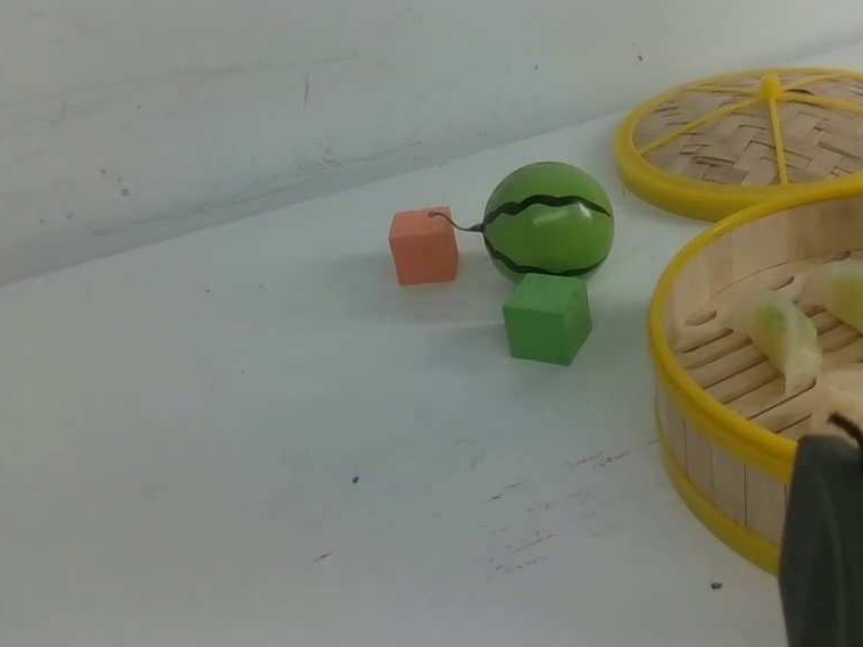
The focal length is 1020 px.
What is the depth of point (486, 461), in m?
0.484
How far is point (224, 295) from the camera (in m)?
0.659
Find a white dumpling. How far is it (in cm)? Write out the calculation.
Position in the image: (777, 326)
Endpoints: (763, 353), (806, 316)
Size in the image = sqrt((806 - 763)^2 + (353 - 316)^2) = 57 px
True size ≈ 2.5 cm
Depth = focal length * true size / size in the image = 1020 * 2.5 / 57 = 44.7 cm
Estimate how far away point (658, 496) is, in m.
0.446
